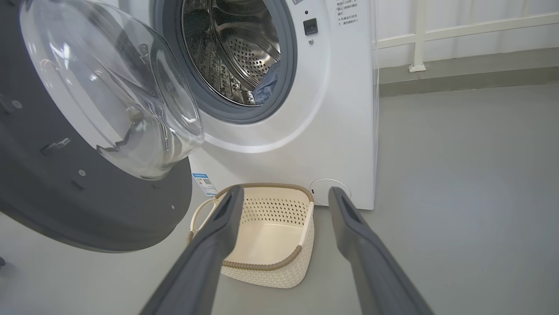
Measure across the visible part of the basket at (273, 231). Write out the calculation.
Real size ≈ 22.2 cm
Endpoints: (260, 284), (285, 184)
Size in the image = √((285 − 260)² + (284 − 184)²) = 103 px
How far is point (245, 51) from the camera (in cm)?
70.6
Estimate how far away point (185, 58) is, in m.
0.512
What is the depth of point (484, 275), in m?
0.376
